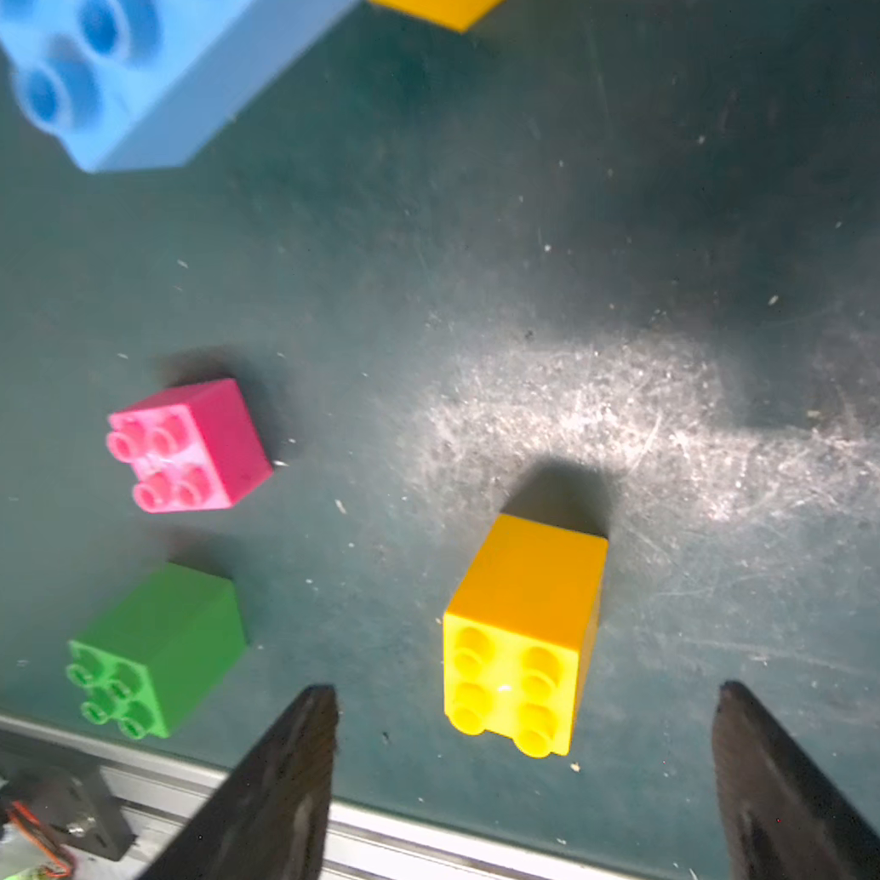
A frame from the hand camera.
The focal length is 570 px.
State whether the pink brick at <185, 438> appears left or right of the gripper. left
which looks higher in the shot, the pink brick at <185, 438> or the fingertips the pink brick at <185, 438>
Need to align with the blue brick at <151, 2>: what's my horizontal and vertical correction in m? 0.05 left / 0.10 up
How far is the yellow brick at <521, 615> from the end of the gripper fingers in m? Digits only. 0.04
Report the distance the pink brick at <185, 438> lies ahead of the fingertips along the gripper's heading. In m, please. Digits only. 0.08
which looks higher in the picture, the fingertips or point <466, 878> the fingertips
